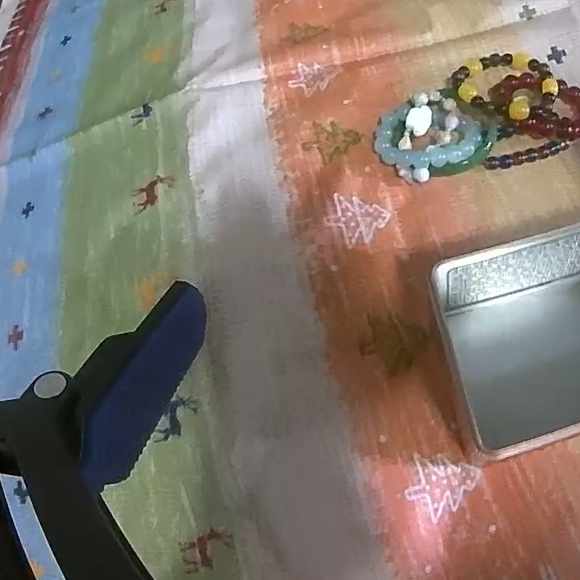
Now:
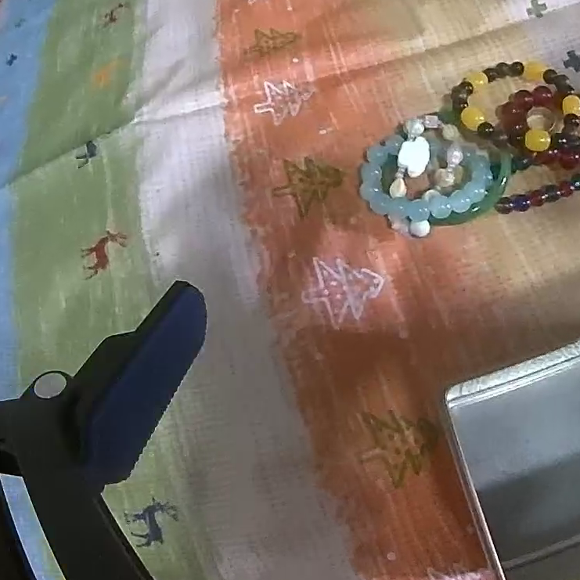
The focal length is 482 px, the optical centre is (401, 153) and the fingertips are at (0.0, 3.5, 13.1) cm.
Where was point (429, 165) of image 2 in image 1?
[431, 128]
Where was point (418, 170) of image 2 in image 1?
[421, 130]
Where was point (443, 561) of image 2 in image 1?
[428, 449]
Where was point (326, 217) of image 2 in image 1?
[345, 165]
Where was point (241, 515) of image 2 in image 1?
[254, 405]
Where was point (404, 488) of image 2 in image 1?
[398, 378]
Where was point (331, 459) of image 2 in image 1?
[338, 350]
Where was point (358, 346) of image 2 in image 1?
[366, 263]
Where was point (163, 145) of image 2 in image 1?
[211, 109]
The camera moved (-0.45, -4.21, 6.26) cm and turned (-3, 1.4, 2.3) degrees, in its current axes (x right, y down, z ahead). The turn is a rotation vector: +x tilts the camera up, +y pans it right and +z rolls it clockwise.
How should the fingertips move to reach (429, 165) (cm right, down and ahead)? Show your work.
In image 1: (431, 128)
Lens distortion: small
Without the rotation = (431, 128) rotated by (3, -1.4, -2.3) degrees = (418, 102)
Disparity in y = 102 − 165 = -63 px
Pixels from centre = 102 − 153 = -51 px
Depth = (focal length × move down − pixels from centre × move ahead) / disparity = (482 × (-4.21) − (-51) × 6.26) / (-63) = (-2029.22 − (-319.26)) / (-63) = -1709.96 / (-63) = 27.1 cm
Right of the camera = (x − centre x) × depth / focal length = (429 − 401) × 27.1 / 482 = 1.6 cm
Down from the camera = (y − centre y) × depth / focal length = (165 − 153) × 27.1 / 482 = 0.7 cm
From the fingertips = (right, down, depth) − fingertips = (1.6, 0.7, 27.1) − (0.0, 3.5, 13.1) = (1.6, -2.8, 14.0) cm
Between the fingers? no
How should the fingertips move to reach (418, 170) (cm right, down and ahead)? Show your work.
In image 1: (421, 130)
Lens distortion: small
Without the rotation = (421, 130) rotated by (3, -1.4, -2.3) degrees = (408, 104)
Disparity in y = 104 − 170 = -66 px
Pixels from centre = 104 − 153 = -49 px
Depth = (focal length × move down − pixels from centre × move ahead) / disparity = (482 × (-4.21) − (-49) × 6.26) / (-66) = (-2029.22 − (-306.74)) / (-66) = -1722.48 / (-66) = 26.1 cm
Right of the camera = (x − centre x) × depth / focal length = (418 − 401) × 26.1 / 482 = 0.9 cm
Down from the camera = (y − centre y) × depth / focal length = (170 − 153) × 26.1 / 482 = 0.9 cm
From the fingertips = (right, down, depth) − fingertips = (0.9, 0.9, 26.1) − (0.0, 3.5, 13.1) = (0.9, -2.6, 13.0) cm
Between the fingers? no
